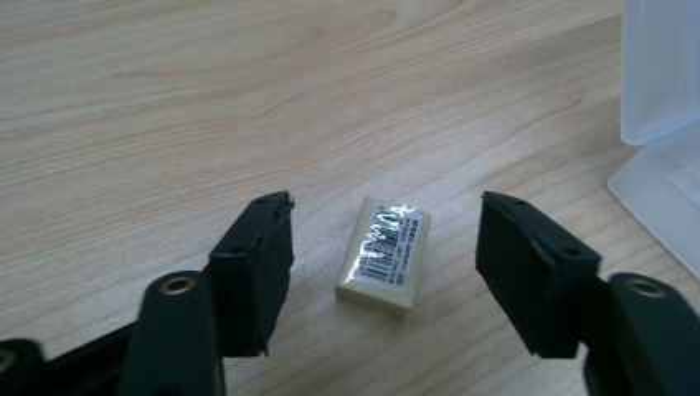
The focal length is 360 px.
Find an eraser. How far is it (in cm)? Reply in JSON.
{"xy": [383, 254], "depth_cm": 10.8}
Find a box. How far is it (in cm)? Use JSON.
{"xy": [659, 122], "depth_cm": 13.1}
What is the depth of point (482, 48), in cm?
18.4
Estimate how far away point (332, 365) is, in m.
0.103
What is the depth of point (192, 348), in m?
0.052
